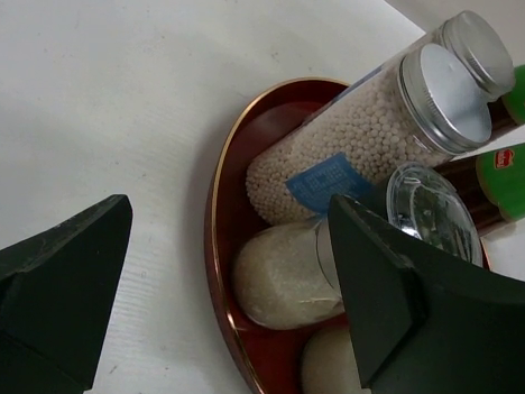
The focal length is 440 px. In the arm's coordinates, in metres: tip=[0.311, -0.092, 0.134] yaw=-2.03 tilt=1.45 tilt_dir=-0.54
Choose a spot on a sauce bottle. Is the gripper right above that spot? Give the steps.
Sauce bottle: at (505, 184)
Spot straight below the gripper: (106, 283)
Error right in the image: about 0.159 m
Error up in the image: about 0.043 m
Image right, in the arm's axes = (cos(yaw), sin(yaw)) = (cos(-2.03), sin(-2.03)) = (-0.443, -0.896)
Image up, in the arm's axes = (-sin(yaw), cos(yaw)) = (0.896, -0.443)
Move = error right * image right + error up * image up = 0.159 * (-0.443, -0.896) + 0.043 * (0.896, -0.443) = (-0.032, -0.162) m
Goal = tip + move = (0.311, -0.092) + (-0.032, -0.162) = (0.279, -0.254) m
Distance to move = sqrt((-0.032)^2 + (-0.162)^2) = 0.165 m
Lined up (within 0.02 m)? 0.165 >= 0.02, so no
